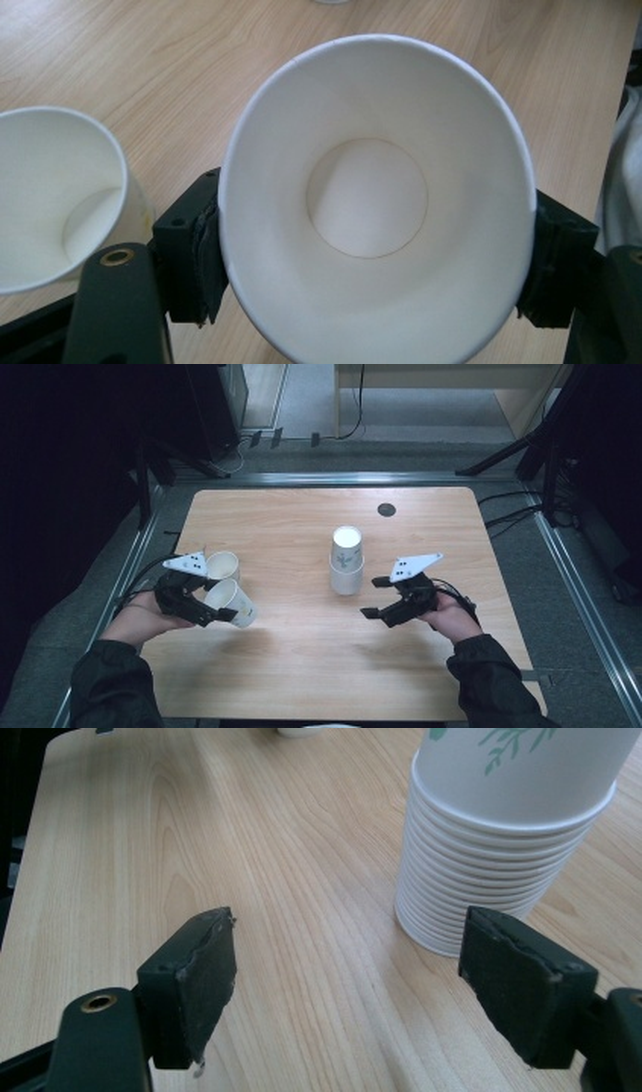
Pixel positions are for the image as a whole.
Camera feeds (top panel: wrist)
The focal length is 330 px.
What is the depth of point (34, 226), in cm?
16.9
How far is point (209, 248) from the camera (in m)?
0.076
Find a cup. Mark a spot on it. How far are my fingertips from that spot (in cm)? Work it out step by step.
Where the fingertips would meet: pixel (348, 203), depth: about 11.4 cm
Cup: pixel (371, 189), depth: about 12.4 cm
Forward = object depth - fingertip depth = 12.4 - 11.4 = 1.0 cm
Right of the fingertips: about 0.9 cm
Down from the fingertips: about -0.5 cm
Distance = sqrt(forward^2 + right^2 + down^2) = sqrt(1.0^2 + 0.9^2 + (-0.5)^2) = 1.4 cm
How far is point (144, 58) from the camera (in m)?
0.240
